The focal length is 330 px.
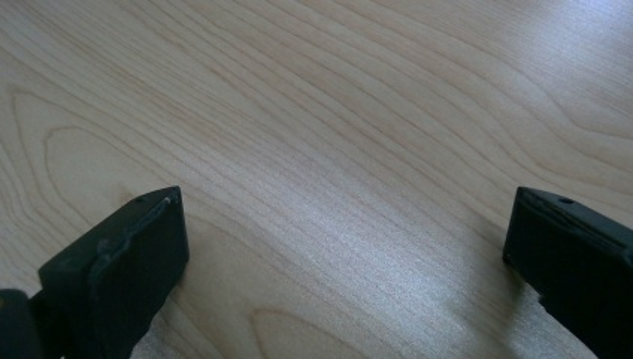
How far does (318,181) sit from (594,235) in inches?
2.80

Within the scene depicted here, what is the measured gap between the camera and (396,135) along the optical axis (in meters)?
0.116

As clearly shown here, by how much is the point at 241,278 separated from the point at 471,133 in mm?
93

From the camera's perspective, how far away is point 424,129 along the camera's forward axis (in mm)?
117

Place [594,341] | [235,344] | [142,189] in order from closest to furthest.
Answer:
[594,341] < [235,344] < [142,189]

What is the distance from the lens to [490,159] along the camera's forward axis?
112 millimetres

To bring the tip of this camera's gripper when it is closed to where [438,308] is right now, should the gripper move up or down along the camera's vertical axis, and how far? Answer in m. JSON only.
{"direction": "down", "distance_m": 0.030}

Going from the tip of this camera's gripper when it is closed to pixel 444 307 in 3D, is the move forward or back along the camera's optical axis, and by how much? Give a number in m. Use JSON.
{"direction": "back", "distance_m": 0.021}

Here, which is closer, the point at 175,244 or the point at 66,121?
the point at 175,244

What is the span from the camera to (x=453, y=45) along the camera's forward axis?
0.136m

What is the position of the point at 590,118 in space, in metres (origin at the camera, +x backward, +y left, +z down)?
(-0.119, -0.101, -0.022)

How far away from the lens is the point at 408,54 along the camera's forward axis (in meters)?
0.134

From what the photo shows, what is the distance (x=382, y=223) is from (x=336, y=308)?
0.096ft

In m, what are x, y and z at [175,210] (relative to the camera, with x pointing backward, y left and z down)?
(-0.077, 0.033, 0.007)

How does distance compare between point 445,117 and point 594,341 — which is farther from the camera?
point 445,117

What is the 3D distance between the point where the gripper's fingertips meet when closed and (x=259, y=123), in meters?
0.041

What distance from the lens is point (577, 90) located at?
125 mm

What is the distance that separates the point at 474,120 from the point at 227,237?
9.6cm

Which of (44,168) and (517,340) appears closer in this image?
(517,340)

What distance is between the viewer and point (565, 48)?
0.443 ft

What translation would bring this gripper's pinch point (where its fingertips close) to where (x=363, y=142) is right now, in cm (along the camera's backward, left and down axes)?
(-0.3, -0.8, -1.9)

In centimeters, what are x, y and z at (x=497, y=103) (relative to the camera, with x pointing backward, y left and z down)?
(-12.2, -6.9, -2.8)

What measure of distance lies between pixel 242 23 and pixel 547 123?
12.9cm

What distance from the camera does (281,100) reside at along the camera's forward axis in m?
0.124

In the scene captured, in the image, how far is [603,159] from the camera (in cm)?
11.1

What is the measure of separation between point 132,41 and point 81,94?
0.032 meters

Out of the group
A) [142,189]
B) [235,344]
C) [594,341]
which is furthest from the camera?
[142,189]
